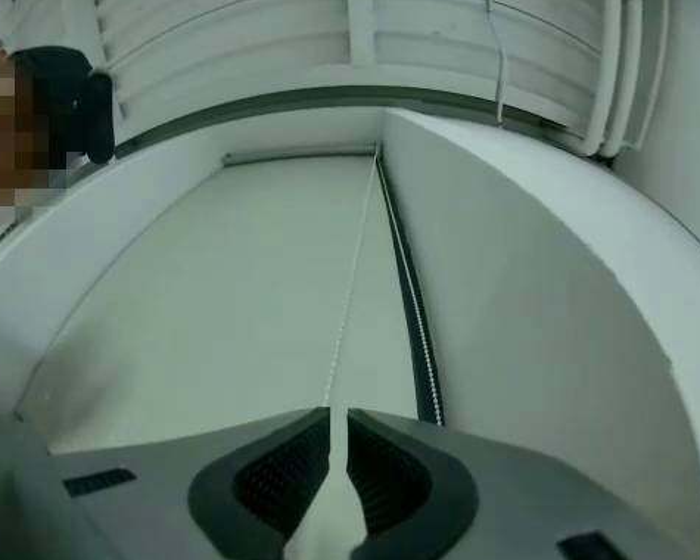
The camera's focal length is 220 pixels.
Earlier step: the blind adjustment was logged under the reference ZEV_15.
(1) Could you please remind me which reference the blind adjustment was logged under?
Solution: ZEV_15
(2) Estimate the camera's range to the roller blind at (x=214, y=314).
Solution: approx. 31.2 cm
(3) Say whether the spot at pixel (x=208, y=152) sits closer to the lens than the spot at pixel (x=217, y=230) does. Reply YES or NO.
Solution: NO
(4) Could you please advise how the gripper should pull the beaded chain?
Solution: Grip it firmly and pull gently downwards.
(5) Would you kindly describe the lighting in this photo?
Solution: Dim, with a greenish tint.
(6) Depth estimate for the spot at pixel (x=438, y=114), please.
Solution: approx. 100.3 cm
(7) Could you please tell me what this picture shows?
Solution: A gripper points up at a pale roller blind in a recess, with a beaded chain hanging beside it, white pipes on the upper right and a partly pixelated area at the upper left.
